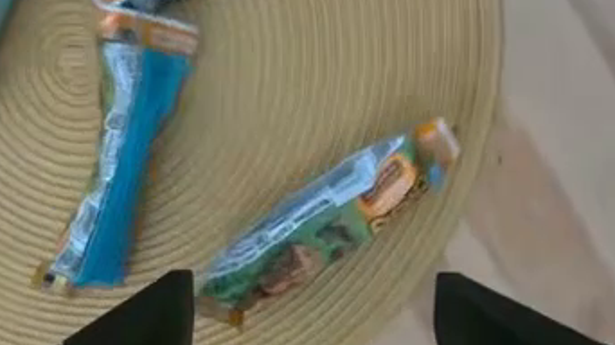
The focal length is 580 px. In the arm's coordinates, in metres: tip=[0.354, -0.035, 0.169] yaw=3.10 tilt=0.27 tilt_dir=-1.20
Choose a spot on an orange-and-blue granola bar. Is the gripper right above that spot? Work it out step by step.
Orange-and-blue granola bar: pixel (324, 218)
Spot straight below the gripper: (324, 206)
Error right in the image ≈ -0.001 m
Error up in the image ≈ -0.005 m
Image right, in the arm's axes = (cos(yaw), sin(yaw)) = (cos(3.10), sin(3.10)) = (-0.999, 0.042)
Image up, in the arm's axes = (-sin(yaw), cos(yaw)) = (-0.042, -0.999)
Move = error right × image right + error up × image up = -0.001 × (-0.999, 0.042) + (-0.005) × (-0.042, -0.999) = (0.001, 0.005) m
New position = tip + move = (0.354, -0.035) + (0.001, 0.005) = (0.355, -0.030) m
Distance to move = √(0.001² + 0.005²) = 0.005 m
Lined up (within 0.02 m)? 0.005 < 0.02, so yes
